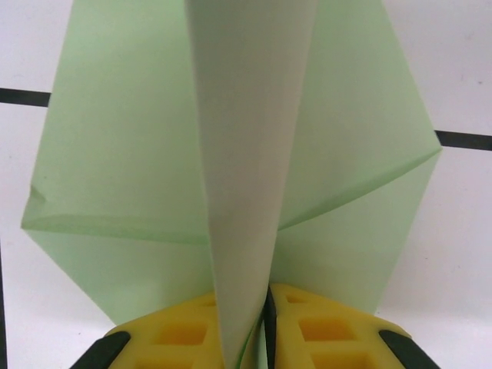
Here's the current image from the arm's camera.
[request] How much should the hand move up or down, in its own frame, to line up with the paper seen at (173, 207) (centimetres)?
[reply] It's 2.8 cm up.
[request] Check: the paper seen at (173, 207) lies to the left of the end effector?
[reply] yes
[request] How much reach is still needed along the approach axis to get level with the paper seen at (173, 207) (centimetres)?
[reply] Around 0.7 cm to go.
